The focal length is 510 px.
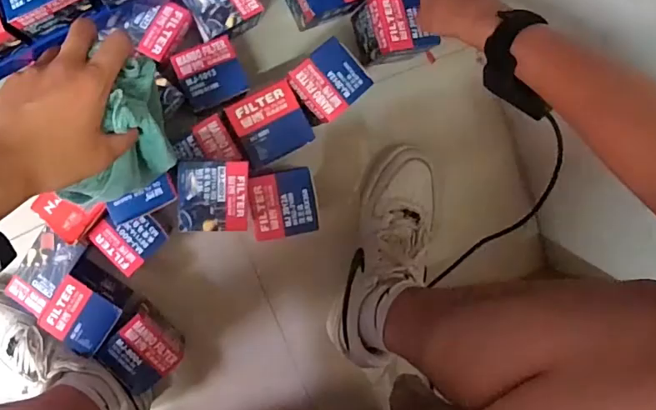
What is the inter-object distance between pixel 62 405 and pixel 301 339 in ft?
1.100

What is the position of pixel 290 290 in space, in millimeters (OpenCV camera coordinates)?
(-48, 113, 680)

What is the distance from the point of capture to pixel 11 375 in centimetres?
52.3

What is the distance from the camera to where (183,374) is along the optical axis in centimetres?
65.4

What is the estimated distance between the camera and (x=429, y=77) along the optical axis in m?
0.765

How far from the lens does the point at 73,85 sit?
306 millimetres

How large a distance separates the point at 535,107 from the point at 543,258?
1.321ft

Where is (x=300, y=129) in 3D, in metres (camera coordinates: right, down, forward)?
(-0.030, -0.084, 0.573)

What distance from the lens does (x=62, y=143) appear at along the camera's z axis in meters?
0.303

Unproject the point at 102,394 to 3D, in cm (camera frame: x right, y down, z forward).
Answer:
(-25.5, 22.4, 52.5)

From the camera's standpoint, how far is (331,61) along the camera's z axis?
554 millimetres

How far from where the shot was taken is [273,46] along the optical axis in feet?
2.118

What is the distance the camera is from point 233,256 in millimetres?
655

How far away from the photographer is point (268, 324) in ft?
2.216

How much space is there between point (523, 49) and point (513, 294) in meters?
0.184
